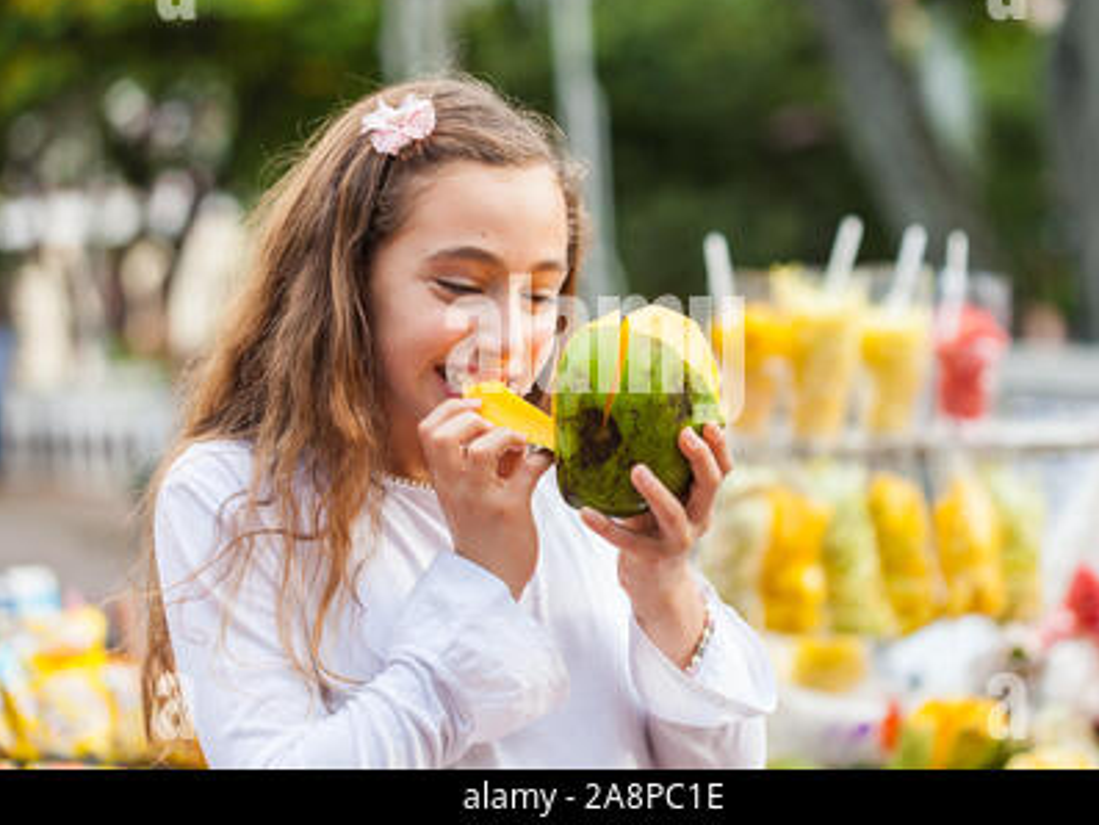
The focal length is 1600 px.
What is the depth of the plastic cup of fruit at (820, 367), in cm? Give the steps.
Edges: (824, 293), (824, 439)
Actual size: about 35.4 cm
Size in the image = 439 - 293 = 146 px
Distance from the camera = focal length * actual size / size in the image = 1600 * 35.4 / 146 = 387.9 cm
